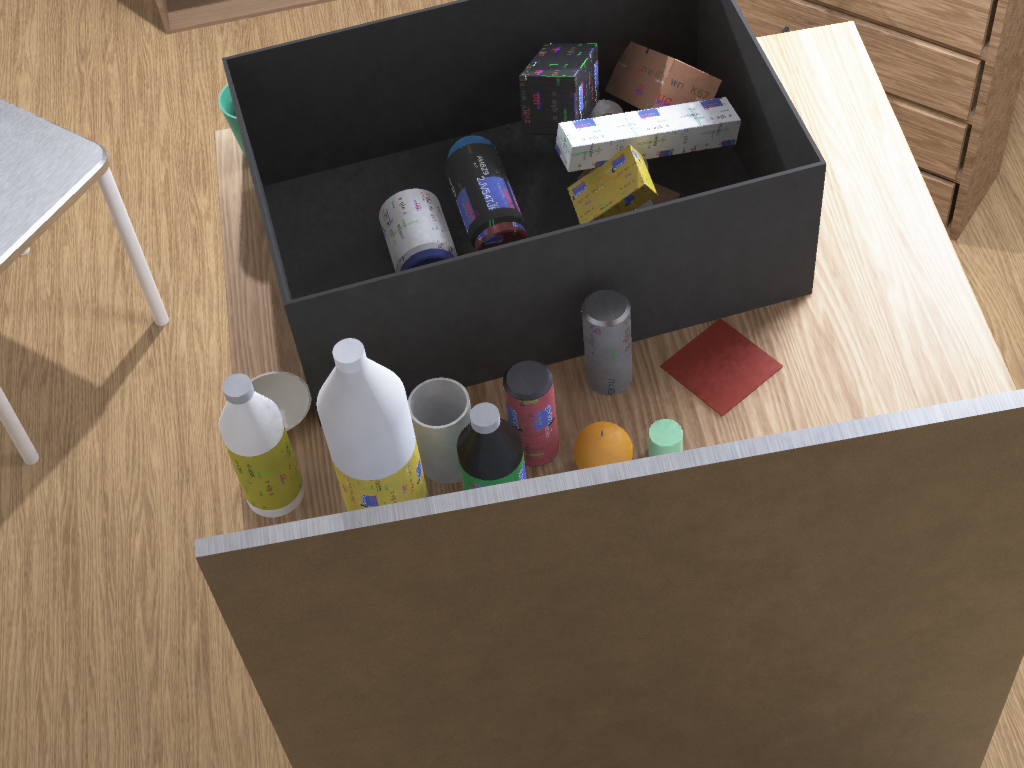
From the viewpoint of this photo, pixel (735, 49) is 6.4 ft away.
Along the depth axis, pixel (66, 7) lies beyond the jar @ (484, 196) by 6.2 ft.
The distance from the camera to the cylinder @ (664, 437) is 5.8 ft.
The distance separating the box @ (613, 187) and the jar @ (484, 196) is roughly 0.5 ft.
Seen from the camera, the box @ (613, 187) lies at a depth of 6.1 ft.
As far as I can tell, the can @ (532, 410) is 5.6 ft from the camera.
The range from the camera to pixel (708, 350) is 6.2 ft.
As far as I can tell, pixel (790, 282) is 6.2 ft from the camera.
